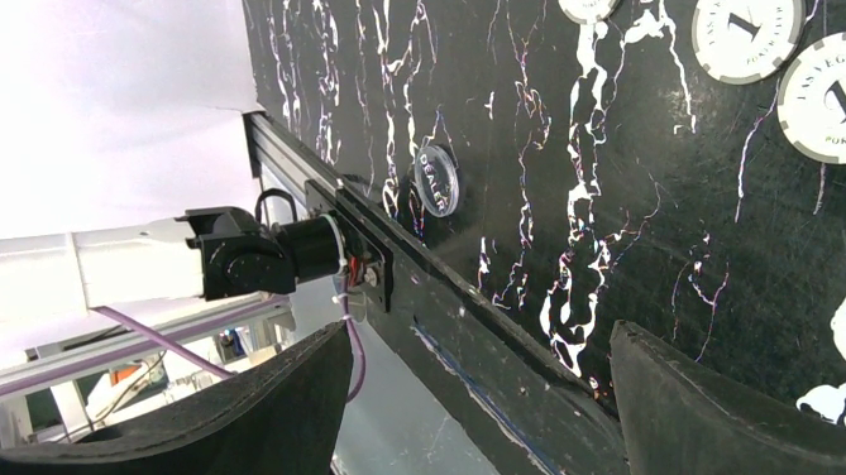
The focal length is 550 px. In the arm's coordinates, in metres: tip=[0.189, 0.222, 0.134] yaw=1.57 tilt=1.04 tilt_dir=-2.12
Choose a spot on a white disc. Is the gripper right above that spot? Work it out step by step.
White disc: pixel (587, 5)
Going straight down, the gripper lands at: (736, 237)
Error right in the image ~ -0.084 m
Error up in the image ~ 0.084 m
Image right, in the arm's axes = (cos(yaw), sin(yaw)) = (cos(1.57), sin(1.57)) = (0.001, 1.000)
Image up, in the arm's axes = (-sin(yaw), cos(yaw)) = (-1.000, 0.001)
Move = error right * image right + error up * image up = -0.084 * (0.001, 1.000) + 0.084 * (-1.000, 0.001) = (-0.084, -0.084) m
Target = tip + move = (0.189, 0.222) + (-0.084, -0.084) = (0.105, 0.138) m
Length of the move = sqrt((-0.084)**2 + (-0.084)**2) = 0.119 m
Lined up (within 0.02 m)? 0.119 >= 0.02, so no
